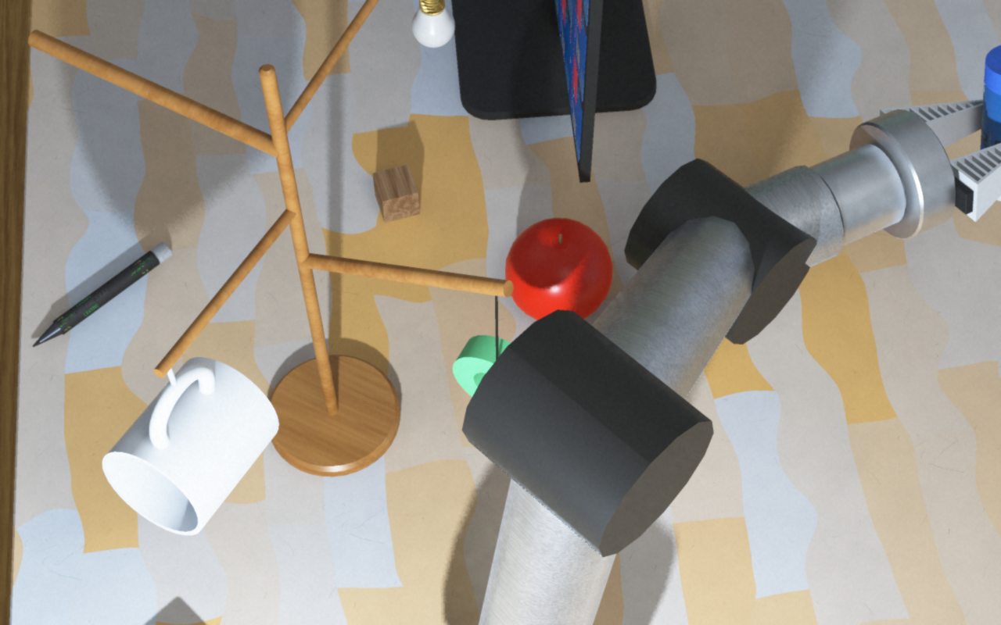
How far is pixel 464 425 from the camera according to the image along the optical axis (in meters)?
0.764

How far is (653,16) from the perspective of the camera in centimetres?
144.3

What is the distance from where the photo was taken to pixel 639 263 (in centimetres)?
100.5

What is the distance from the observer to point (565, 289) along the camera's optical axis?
1.212 meters

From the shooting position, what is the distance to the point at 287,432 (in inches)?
47.41

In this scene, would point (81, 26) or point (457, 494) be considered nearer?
point (457, 494)

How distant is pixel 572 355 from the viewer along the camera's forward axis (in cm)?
74.2

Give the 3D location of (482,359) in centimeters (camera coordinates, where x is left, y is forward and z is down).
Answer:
(1.1, 103.3, 3.0)

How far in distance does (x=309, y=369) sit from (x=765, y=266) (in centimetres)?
41.8

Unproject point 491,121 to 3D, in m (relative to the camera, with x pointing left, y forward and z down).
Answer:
(0.008, 1.380, -0.164)

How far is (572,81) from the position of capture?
1.219 m

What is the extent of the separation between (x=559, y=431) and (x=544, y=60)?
28.63 inches

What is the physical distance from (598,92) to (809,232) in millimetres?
432

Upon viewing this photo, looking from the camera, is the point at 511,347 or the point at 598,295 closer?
the point at 511,347

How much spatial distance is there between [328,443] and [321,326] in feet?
0.414

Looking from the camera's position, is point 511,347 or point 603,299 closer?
point 511,347

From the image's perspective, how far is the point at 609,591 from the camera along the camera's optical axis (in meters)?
1.151
